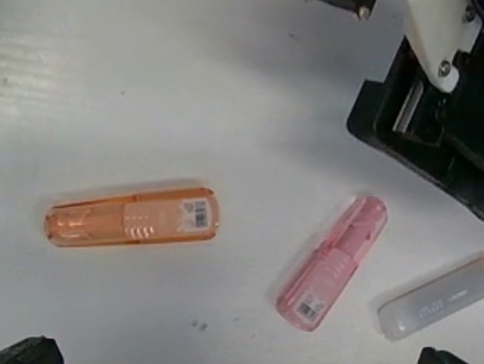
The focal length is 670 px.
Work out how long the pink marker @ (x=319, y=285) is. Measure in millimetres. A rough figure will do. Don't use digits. Eighty-five millimetres
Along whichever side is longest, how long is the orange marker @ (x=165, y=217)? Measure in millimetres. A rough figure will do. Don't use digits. Eighty-four millimetres
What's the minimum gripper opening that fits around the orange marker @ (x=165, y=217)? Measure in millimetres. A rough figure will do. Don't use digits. Twenty-three millimetres
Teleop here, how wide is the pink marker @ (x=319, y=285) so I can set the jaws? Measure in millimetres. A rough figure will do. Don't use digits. Twenty-five millimetres
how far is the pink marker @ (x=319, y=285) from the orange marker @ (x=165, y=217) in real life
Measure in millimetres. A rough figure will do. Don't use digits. Ninety-five millimetres
